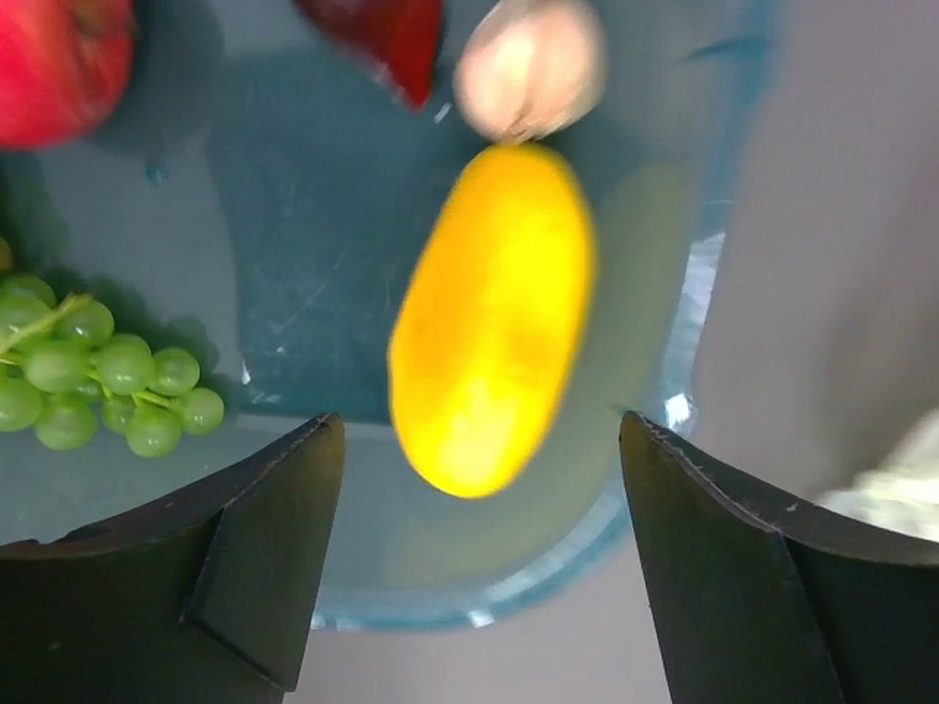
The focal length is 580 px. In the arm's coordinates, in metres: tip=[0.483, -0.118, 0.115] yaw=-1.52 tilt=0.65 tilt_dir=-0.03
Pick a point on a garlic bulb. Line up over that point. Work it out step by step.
Garlic bulb: at (530, 66)
Spot straight below the gripper: (475, 392)
Offset right in the image ≈ 0.019 m
Offset up in the image ≈ 0.100 m
Image right, in the arm's axes = (cos(yaw), sin(yaw)) = (cos(-1.52), sin(-1.52)) = (0.051, -0.999)
Image up, in the arm's axes = (-sin(yaw), cos(yaw)) = (0.999, 0.051)
Move = offset right * image right + offset up * image up = 0.019 * (0.051, -0.999) + 0.100 * (0.999, 0.051) = (0.101, -0.014) m
Target = tip + move = (0.483, -0.118) + (0.101, -0.014) = (0.584, -0.132) m
Distance to move = sqrt(0.101^2 + (-0.014)^2) = 0.102 m
Lined up before the move (within 0.02 m)? 0.102 >= 0.02, so no
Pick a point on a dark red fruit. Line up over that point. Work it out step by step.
Dark red fruit: at (383, 38)
Spot straight below the gripper: (475, 392)
Offset right in the image ≈ -0.027 m
Offset up in the image ≈ 0.107 m
Image right, in the arm's axes = (cos(yaw), sin(yaw)) = (cos(-1.52), sin(-1.52)) = (0.051, -0.999)
Image up, in the arm's axes = (-sin(yaw), cos(yaw)) = (0.999, 0.051)
Move = offset right * image right + offset up * image up = -0.027 * (0.051, -0.999) + 0.107 * (0.999, 0.051) = (0.106, 0.032) m
Target = tip + move = (0.483, -0.118) + (0.106, 0.032) = (0.589, -0.086) m
Distance to move = sqrt(0.106^2 + 0.032^2) = 0.111 m
Lined up before the move (within 0.02 m)? 0.111 >= 0.02, so no
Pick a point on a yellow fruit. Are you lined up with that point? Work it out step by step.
Yellow fruit: at (492, 314)
Spot straight below the gripper: (475, 392)
Offset right in the image ≈ 0.006 m
Offset up in the image ≈ 0.024 m
Image right, in the arm's axes = (cos(yaw), sin(yaw)) = (cos(-1.52), sin(-1.52)) = (0.051, -0.999)
Image up, in the arm's axes = (-sin(yaw), cos(yaw)) = (0.999, 0.051)
Move = offset right * image right + offset up * image up = 0.006 * (0.051, -0.999) + 0.024 * (0.999, 0.051) = (0.024, -0.005) m
Target = tip + move = (0.483, -0.118) + (0.024, -0.005) = (0.507, -0.123) m
Distance to move = sqrt(0.024^2 + (-0.005)^2) = 0.025 m
Lined up (within 0.02 m)? 0.025 >= 0.02, so no
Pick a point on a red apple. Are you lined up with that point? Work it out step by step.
Red apple: at (52, 66)
Spot straight below the gripper: (475, 392)
Offset right in the image ≈ -0.112 m
Offset up in the image ≈ 0.094 m
Image right, in the arm's axes = (cos(yaw), sin(yaw)) = (cos(-1.52), sin(-1.52)) = (0.051, -0.999)
Image up, in the arm's axes = (-sin(yaw), cos(yaw)) = (0.999, 0.051)
Move = offset right * image right + offset up * image up = -0.112 * (0.051, -0.999) + 0.094 * (0.999, 0.051) = (0.088, 0.117) m
Target = tip + move = (0.483, -0.118) + (0.088, 0.117) = (0.571, -0.001) m
Distance to move = sqrt(0.088^2 + 0.117^2) = 0.146 m
Lined up (within 0.02 m)? 0.146 >= 0.02, so no
